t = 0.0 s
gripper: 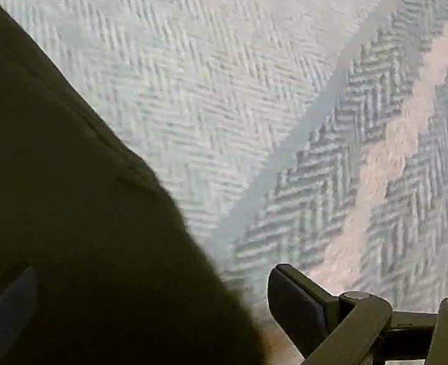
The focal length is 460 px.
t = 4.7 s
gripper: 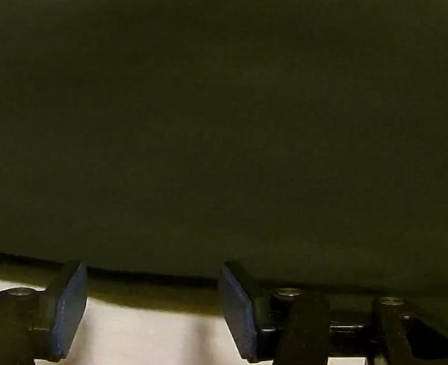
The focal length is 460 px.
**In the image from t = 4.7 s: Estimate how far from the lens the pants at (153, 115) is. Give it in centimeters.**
22.0

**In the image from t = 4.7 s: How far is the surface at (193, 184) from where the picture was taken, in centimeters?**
21.1

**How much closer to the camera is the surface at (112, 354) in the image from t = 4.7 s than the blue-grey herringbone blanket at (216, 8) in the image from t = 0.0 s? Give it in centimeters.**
4.4

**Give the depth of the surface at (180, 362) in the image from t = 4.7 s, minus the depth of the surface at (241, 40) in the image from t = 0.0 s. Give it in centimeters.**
-4.2

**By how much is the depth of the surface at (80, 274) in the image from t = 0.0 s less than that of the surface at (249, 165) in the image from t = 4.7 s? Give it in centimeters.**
3.4

